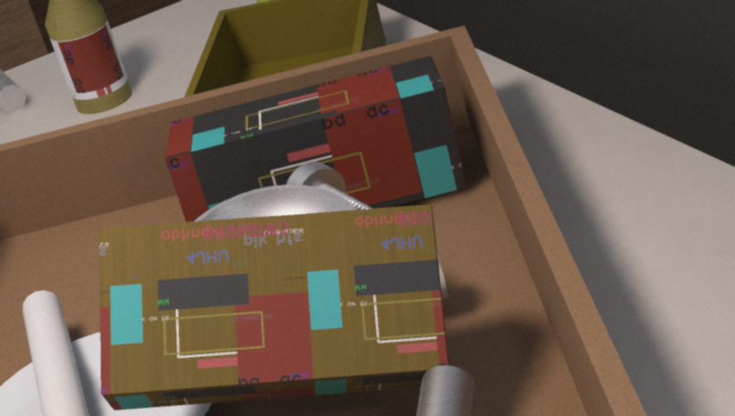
* **distance from point (373,100) to the box @ (269,307):** 10 inches
* **greater camera distance (the box @ (269,307), point (316,34)):** point (316,34)
* **3D dist point (318,100) to point (136,68):** 16 inches
* **point (318,100) depth estimate:** 36 inches
* **depth to point (136,68):** 51 inches
* **further back: point (297,346) or point (442,121):** point (442,121)
